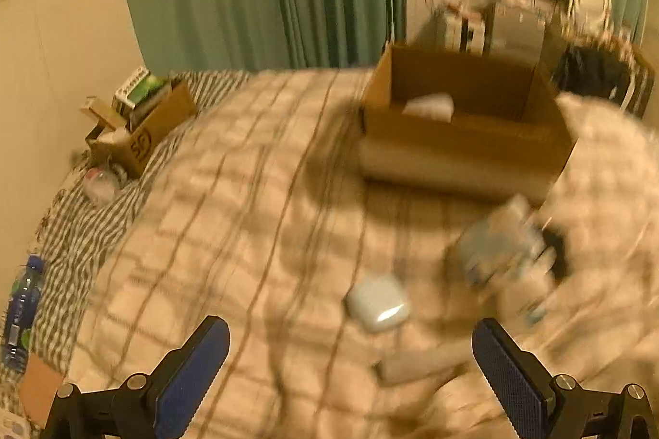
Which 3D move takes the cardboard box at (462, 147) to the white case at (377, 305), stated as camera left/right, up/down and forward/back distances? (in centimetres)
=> left 8.3, then down 14.3, then back 0.7
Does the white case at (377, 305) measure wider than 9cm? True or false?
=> False.
